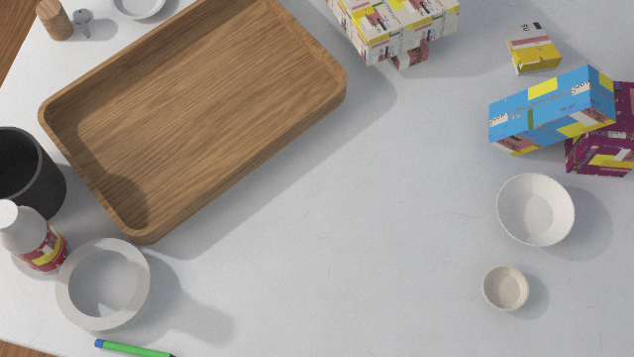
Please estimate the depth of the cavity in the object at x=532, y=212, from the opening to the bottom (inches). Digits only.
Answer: 0.7
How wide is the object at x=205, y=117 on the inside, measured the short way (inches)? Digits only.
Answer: 8.1
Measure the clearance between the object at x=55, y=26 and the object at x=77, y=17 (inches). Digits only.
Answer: 0.2
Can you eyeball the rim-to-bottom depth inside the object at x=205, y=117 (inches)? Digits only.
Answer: 1.1
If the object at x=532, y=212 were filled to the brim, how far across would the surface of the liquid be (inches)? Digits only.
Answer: 3.5
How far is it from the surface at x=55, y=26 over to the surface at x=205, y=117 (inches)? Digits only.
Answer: 8.9
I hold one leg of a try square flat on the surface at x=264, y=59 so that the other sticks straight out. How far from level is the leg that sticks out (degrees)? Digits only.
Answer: 90
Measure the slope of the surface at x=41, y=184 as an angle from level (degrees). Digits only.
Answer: 90
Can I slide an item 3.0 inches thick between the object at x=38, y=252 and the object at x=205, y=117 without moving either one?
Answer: nope
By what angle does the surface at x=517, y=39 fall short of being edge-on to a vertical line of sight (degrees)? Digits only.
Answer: 70
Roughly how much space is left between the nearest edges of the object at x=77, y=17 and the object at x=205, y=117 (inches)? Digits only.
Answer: 2.6
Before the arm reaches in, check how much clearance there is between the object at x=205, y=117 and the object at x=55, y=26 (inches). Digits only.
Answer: 3.3
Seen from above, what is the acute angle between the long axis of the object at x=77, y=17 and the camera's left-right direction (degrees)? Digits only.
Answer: 71
